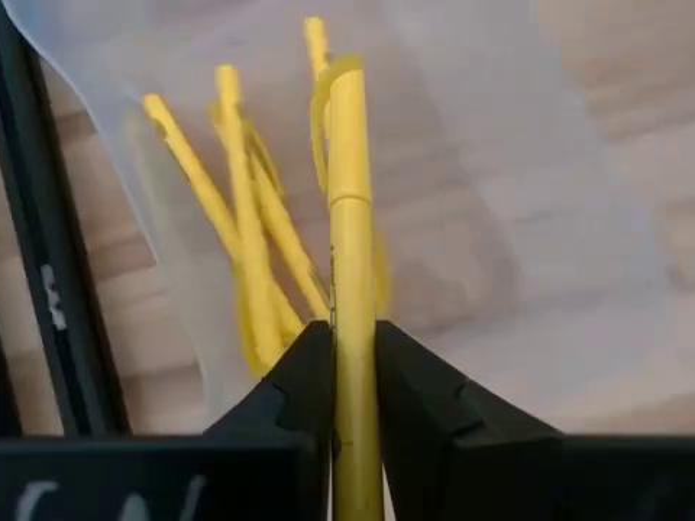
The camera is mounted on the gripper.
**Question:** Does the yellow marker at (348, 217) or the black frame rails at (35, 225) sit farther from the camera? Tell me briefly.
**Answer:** That's the black frame rails.

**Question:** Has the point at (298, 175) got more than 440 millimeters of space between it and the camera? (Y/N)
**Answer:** N

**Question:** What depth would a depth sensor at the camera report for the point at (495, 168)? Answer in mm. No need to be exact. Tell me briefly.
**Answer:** I'd say 212 millimeters.

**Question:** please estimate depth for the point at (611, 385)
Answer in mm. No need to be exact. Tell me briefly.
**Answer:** Somewhere near 210 millimeters.

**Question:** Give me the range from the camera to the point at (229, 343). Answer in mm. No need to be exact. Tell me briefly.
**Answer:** Maybe 210 millimeters.

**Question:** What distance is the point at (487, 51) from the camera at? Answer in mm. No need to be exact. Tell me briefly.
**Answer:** Maybe 214 millimeters.

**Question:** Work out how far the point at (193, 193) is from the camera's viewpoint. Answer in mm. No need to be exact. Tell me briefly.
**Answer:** It's about 212 millimeters away.

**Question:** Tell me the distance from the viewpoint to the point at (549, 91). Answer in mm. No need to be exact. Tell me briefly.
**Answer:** That's 213 millimeters.

